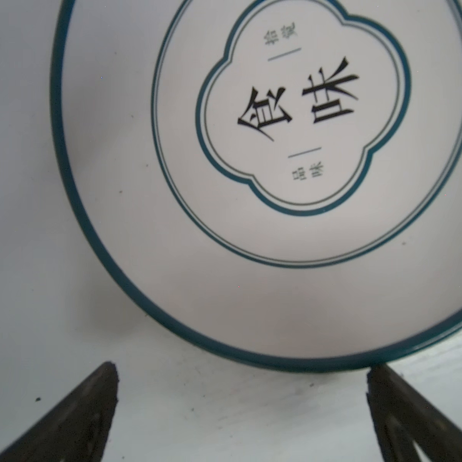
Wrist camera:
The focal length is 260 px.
Robot self-check: advance 6 centimetres in gripper direction; still short of the plate at (326, 166)? Write 1 for yes and 0 for no.
=> 0
In the wrist image, what vertical offset does the plate at (326, 166) have from the end effector's pointing axis?
=> 6.1 centimetres up
By how much, and which way, is the plate at (326, 166) off to the side of the gripper?
=> 3.5 centimetres to the right
